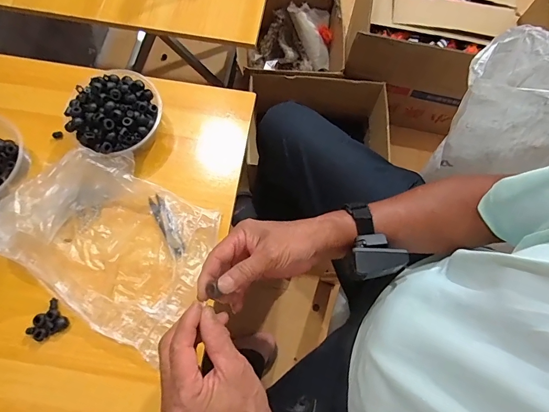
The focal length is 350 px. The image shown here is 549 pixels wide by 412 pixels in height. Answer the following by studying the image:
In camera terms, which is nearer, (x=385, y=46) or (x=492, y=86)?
(x=492, y=86)

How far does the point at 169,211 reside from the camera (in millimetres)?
539

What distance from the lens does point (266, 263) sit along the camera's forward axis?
35.8 centimetres

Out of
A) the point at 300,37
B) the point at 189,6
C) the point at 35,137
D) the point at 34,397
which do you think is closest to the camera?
the point at 34,397

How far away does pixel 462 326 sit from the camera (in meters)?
0.29

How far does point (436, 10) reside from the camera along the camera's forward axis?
0.98 metres

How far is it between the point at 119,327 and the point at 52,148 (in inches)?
12.07

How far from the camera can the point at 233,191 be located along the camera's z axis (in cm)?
55.9

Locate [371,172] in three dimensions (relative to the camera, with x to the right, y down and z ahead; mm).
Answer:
(159, -56, 571)

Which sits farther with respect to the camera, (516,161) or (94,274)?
(516,161)

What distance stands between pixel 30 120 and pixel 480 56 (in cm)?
75.0

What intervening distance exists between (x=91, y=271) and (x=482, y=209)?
1.726ft

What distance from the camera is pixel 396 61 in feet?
2.79

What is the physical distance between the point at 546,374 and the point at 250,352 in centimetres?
71.1

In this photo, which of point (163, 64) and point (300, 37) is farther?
point (163, 64)

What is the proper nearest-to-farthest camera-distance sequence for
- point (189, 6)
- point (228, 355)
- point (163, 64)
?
point (228, 355), point (189, 6), point (163, 64)

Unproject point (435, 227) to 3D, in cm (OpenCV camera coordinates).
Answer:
(18.3, 2.4, 39.8)

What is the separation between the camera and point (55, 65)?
0.60 metres

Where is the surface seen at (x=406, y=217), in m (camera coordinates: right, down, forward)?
(0.150, 0.012, 0.397)

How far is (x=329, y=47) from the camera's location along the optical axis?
103.8 cm

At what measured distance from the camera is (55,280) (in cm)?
49.7

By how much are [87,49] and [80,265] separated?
88.4cm

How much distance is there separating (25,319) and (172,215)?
24.6cm
